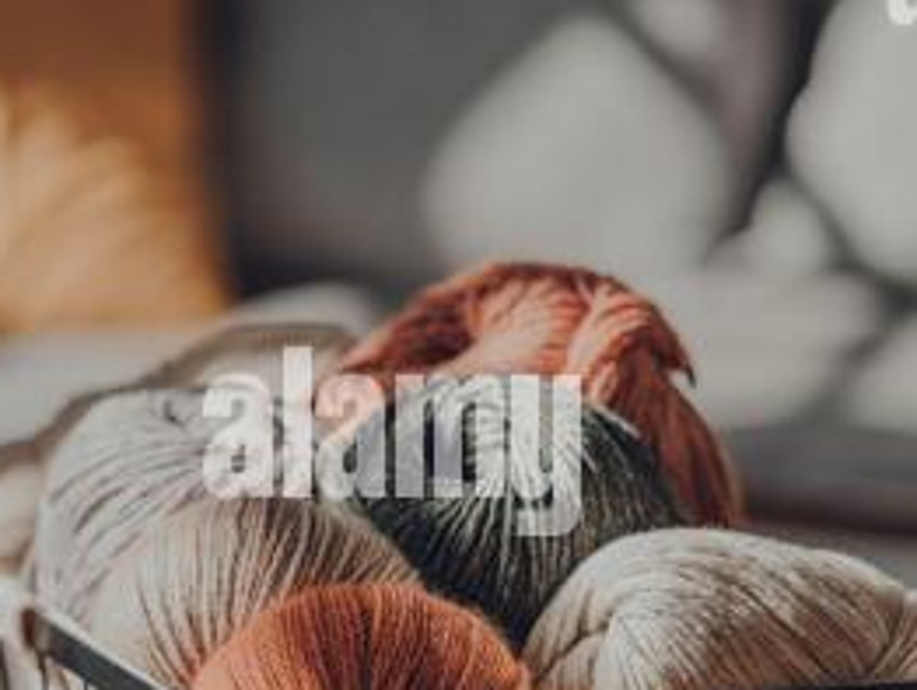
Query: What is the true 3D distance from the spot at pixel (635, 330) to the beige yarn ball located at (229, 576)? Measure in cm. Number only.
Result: 15.7
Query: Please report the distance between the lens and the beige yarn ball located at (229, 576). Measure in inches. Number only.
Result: 36.3
